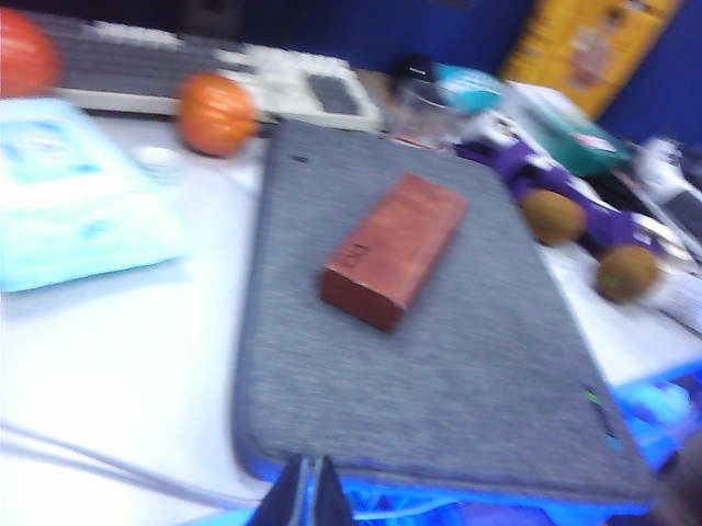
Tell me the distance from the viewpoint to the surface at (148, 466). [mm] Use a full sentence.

The camera sees the surface at (148, 466) at a depth of 257 millimeters.

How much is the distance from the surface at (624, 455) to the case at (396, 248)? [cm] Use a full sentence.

The 3D distance between the surface at (624, 455) and the case at (396, 248) comes to 20.5 centimeters.

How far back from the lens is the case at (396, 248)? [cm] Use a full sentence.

The case at (396, 248) sits 37.8 centimeters from the camera.

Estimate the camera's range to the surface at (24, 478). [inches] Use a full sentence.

The surface at (24, 478) sits 9.3 inches from the camera.

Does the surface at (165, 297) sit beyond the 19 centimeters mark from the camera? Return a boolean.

true

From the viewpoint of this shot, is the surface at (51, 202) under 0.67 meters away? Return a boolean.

true

